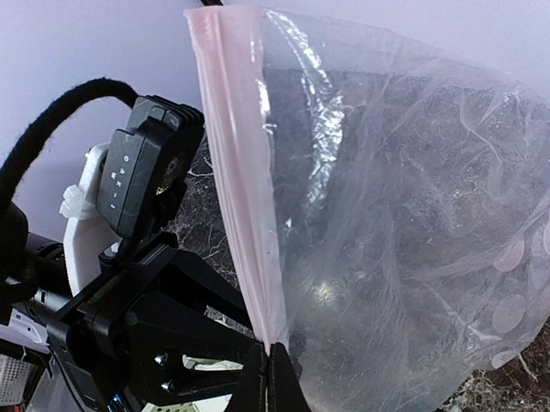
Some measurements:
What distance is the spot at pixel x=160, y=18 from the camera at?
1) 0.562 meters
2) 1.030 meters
1
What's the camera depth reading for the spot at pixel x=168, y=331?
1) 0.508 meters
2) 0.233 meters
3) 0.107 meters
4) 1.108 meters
3
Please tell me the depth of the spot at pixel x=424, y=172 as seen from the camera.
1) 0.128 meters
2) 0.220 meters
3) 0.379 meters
3
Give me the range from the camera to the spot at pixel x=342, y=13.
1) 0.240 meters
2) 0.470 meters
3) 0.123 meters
2
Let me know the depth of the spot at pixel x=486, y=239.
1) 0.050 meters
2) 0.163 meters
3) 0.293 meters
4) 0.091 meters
3
